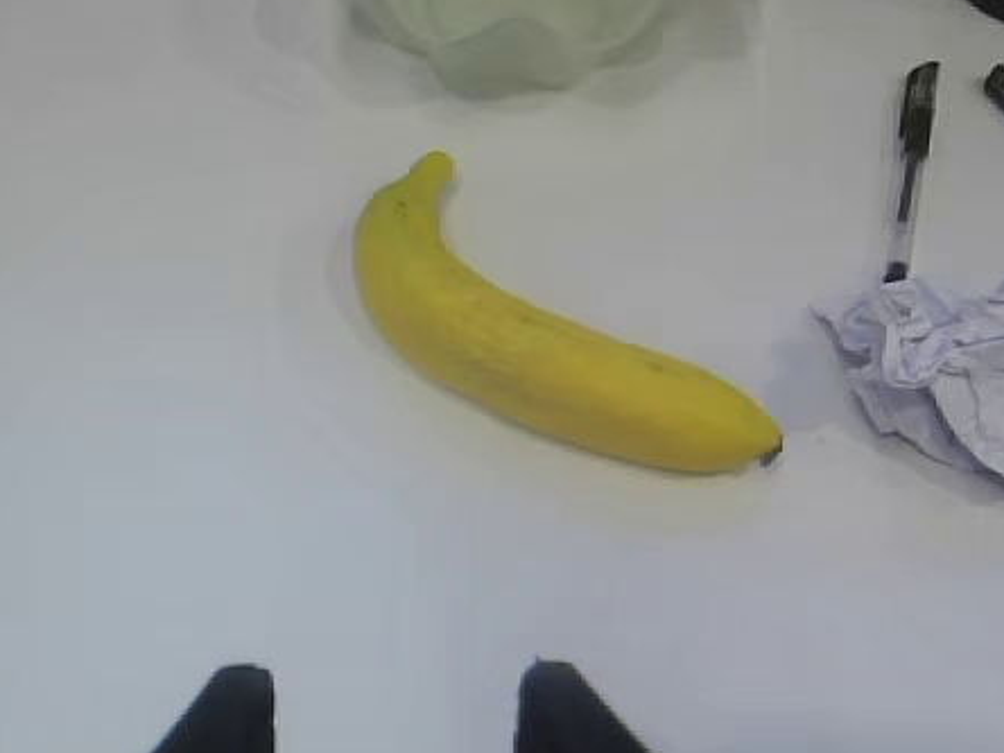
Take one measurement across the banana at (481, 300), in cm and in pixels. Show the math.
Actual size ≈ 16.5 cm
Endpoints: (366, 209), (694, 471)
Apparent size = √((694 − 366)² + (471 − 209)²) = 420 px
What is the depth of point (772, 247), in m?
0.471
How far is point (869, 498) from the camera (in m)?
0.396
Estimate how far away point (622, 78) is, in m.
0.540
